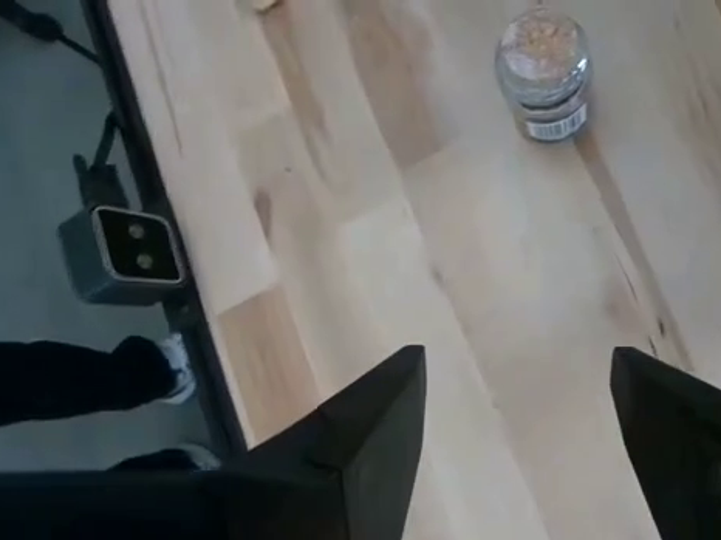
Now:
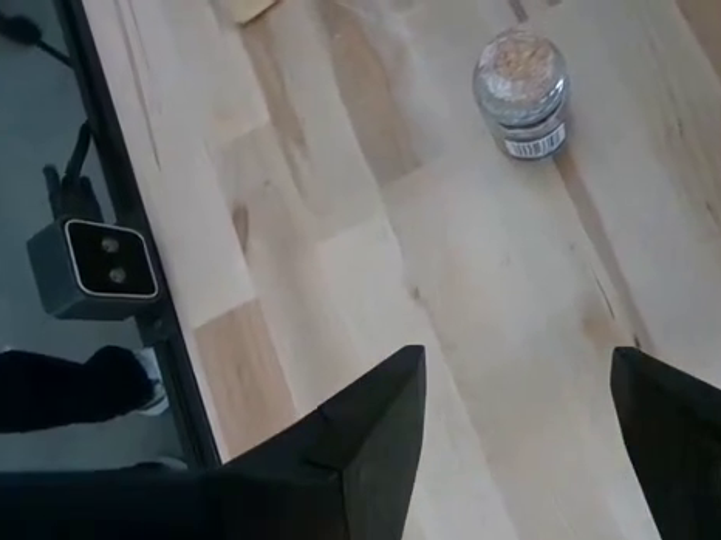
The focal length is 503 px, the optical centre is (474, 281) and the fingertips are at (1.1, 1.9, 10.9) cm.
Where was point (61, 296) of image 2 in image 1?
[92, 280]
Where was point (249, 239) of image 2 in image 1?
[272, 224]
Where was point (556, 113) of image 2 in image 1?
[578, 93]
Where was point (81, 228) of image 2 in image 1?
[109, 214]
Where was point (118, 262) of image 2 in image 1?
[144, 248]
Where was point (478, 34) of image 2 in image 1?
[499, 15]
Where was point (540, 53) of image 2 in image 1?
[563, 30]
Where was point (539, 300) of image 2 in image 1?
[561, 285]
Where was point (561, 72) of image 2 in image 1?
[584, 51]
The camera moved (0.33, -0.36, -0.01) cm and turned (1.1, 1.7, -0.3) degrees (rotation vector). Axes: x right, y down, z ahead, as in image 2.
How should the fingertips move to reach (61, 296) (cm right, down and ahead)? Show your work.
In image 1: (92, 280)
Lens distortion: small
Corrected for the turn = (92, 280) rotated by (-1.1, -1.7, 0.3) degrees = (68, 288)
Disparity in y = 288 - 296 = -8 px, too small to triangulate
Depth ≈ 24.2 cm
Right of the camera ≈ -20.2 cm
Down from the camera ≈ 0.7 cm
From the fingertips = (right, down, depth) - fingertips = (-20.2, 0.7, 24.2) - (1.1, 1.9, 10.9) = (-21.3, -1.2, 13.3) cm
Between the fingers? no
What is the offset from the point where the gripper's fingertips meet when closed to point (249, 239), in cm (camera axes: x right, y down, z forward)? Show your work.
In image 1: (272, 224)
Lens distortion: small
Corrected for the turn = (272, 224) rotated by (-1.1, -1.7, 0.3) degrees = (255, 232)
Disparity in y = 232 - 239 = -7 px, too small to triangulate
Depth ≈ 28.5 cm
Right of the camera = (x - centre x) · depth / focal length = (249 - 474) · 28.5 / 503 = -12.7 cm
Down from the camera = (y - centre y) · depth / focal length = (239 - 281) · 28.5 / 503 = -2.4 cm
From the fingertips = (right, down, depth) - fingertips = (-12.7, -2.4, 28.5) - (1.1, 1.9, 10.9) = (-13.8, -4.3, 17.6) cm
Between the fingers? no
